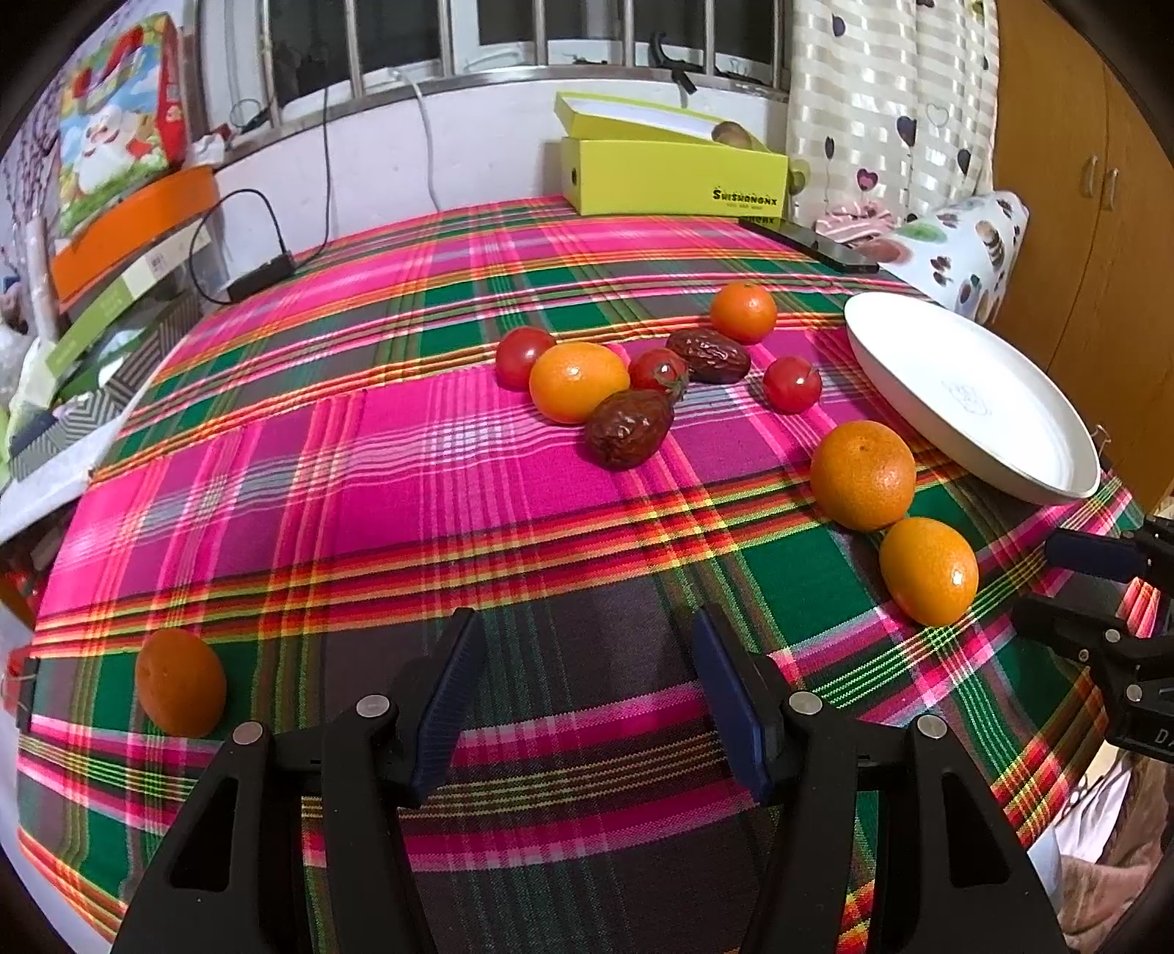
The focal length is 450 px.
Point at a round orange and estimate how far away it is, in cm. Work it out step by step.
Location: (572, 376)
Edge pixels: (537, 407), (610, 351)
Span in the image = √((610 - 537)² + (407 - 351)²) = 92 px
Real span ≈ 3.7 cm
Distance from the camera = focal length · real span / span in the image = 450 · 3.7 / 92 = 18.1 cm
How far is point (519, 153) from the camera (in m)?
0.535
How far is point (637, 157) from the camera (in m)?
0.398
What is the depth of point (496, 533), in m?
0.150
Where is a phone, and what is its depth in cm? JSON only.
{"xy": [845, 260], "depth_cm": 34.2}
